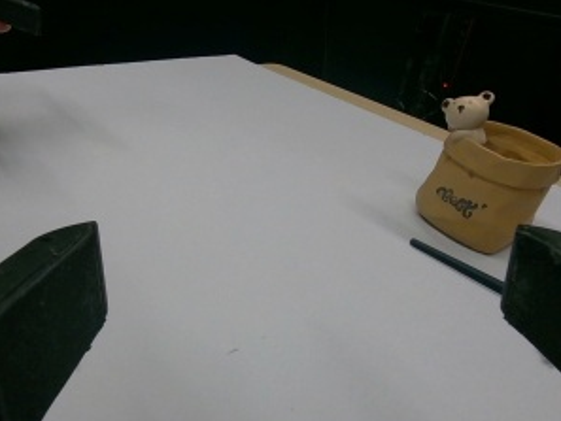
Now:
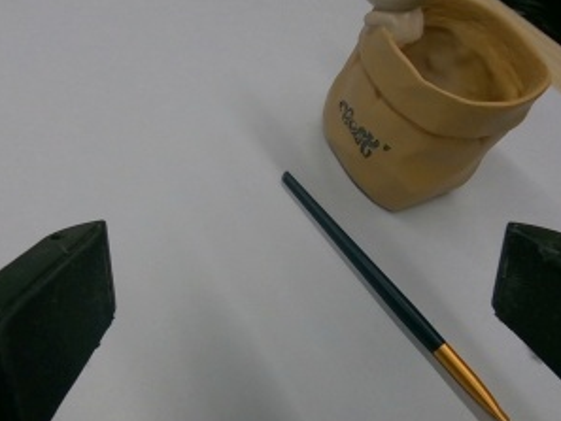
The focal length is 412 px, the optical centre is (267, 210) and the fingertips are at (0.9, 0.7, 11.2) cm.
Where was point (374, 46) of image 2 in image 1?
[463, 147]
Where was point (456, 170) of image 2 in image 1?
[528, 215]
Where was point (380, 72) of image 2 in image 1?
[471, 160]
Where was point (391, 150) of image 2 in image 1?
[488, 207]
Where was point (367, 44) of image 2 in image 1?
[456, 148]
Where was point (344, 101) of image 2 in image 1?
[442, 187]
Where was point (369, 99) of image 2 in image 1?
[464, 180]
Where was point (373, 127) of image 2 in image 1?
[471, 196]
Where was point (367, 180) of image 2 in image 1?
[470, 235]
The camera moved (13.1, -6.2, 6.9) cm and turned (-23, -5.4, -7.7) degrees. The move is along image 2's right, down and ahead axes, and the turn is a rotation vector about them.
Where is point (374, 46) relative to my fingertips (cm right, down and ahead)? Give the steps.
Same point in image 1: (463, 147)
Lens distortion: small
Without the rotation = (463, 147) rotated by (23, 5.4, 7.7) degrees = (569, -15)
Shift in x = 569 − 374 = 195 px
Pixels from centre = 569 − 267 = 302 px
Depth = (focal length × move right − pixels from centre × move ahead) ÷ shift = (412 × 13.1 − 302 × 6.9) ÷ 195 = (5397.2 − 2083.8) ÷ 195 = 3313.4 ÷ 195 = 17.0 cm
Right of the camera = (x − centre x) × depth ÷ focal length = (374 − 267) × 17.0 ÷ 412 = 4.4 cm
Down from the camera = (y − centre y) × depth ÷ focal length = (46 − 210) × 17.0 ÷ 412 = -6.8 cm
Offset = (right, down, depth) − fingertips = (4.4, -6.8, 17.0) − (0.9, 0.7, 11.2) = (3.5, -7.5, 5.8) cm
Between the fingers? no
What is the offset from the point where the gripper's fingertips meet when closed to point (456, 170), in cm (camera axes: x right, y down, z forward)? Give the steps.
Same point in image 1: (528, 215)
Lens distortion: small
Without the rotation = (528, 215) rotated by (23, 5.4, 7.7) degrees = (614, 80)
Shift in x = 614 − 456 = 158 px
Pixels from centre = 614 − 267 = 347 px
Depth = (focal length × move right − pixels from centre × move ahead) ÷ shift = (412 × 13.1 − 347 × 6.9) ÷ 158 = (5397.2 − 2394.3) ÷ 158 = 3002.9 ÷ 158 = 19.0 cm
Right of the camera = (x − centre x) × depth ÷ focal length = (456 − 267) × 19.0 ÷ 412 = 8.7 cm
Down from the camera = (y − centre y) × depth ÷ focal length = (170 − 210) × 19.0 ÷ 412 = -1.8 cm
Offset = (right, down, depth) − fingertips = (8.7, -1.8, 19.0) − (0.9, 0.7, 11.2) = (7.8, -2.5, 7.8) cm
Between the fingers? no
